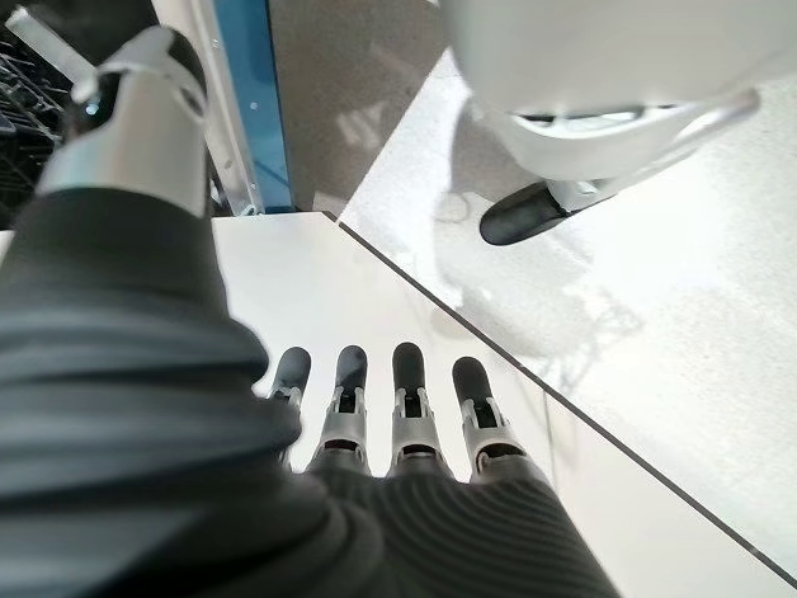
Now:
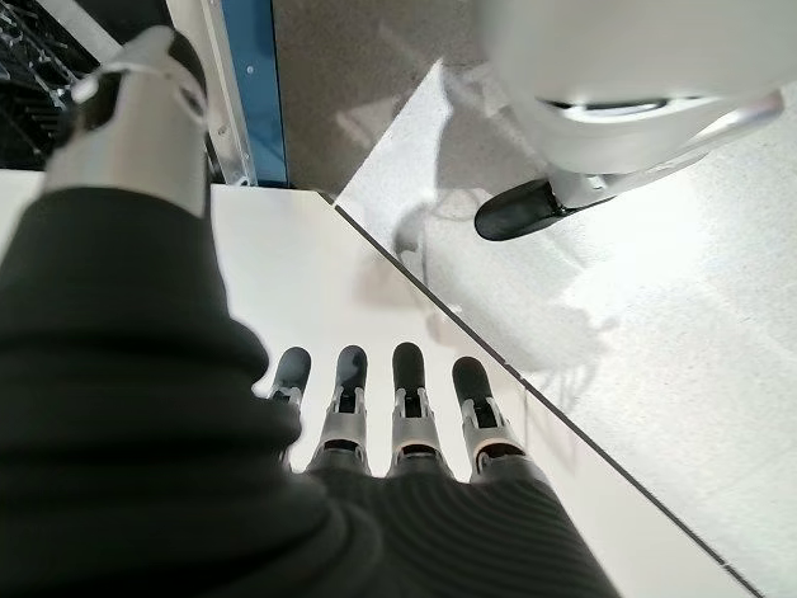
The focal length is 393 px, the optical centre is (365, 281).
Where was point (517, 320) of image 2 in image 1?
[529, 322]
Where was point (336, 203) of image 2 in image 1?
[340, 220]
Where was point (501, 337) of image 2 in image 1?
[515, 339]
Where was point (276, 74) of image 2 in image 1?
[277, 106]
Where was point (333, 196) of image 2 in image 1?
[336, 213]
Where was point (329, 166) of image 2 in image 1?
[330, 185]
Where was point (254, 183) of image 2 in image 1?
[261, 210]
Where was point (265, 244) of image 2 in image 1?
[280, 272]
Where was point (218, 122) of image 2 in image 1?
[224, 156]
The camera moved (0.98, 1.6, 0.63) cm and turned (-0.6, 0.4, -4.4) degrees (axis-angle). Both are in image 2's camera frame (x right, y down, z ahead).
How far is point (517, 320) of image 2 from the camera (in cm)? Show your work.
Same point in image 1: (529, 322)
Lens distortion: small
With the camera's turn undone = (529, 322) rotated by (0.6, -0.4, 4.4) degrees = (522, 330)
Shift in y = 330 - 320 = 10 px
Pixels from centre = 330 - 281 = 49 px
Depth = (focal length × move down - pixels from centre × move ahead) / shift = (393 × 1.6 - 49 × 0.63) / 10 = (628.8 - 30.87) / 10 = 597.93 / 10 = 59.8 cm
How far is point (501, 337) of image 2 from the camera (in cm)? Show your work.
Same point in image 1: (515, 339)
Lens distortion: small
With the camera's turn undone = (515, 339) rotated by (0.6, -0.4, 4.4) degrees = (507, 346)
Shift in y = 346 - 337 = 9 px, too small to triangulate
Depth ≈ 62.1 cm
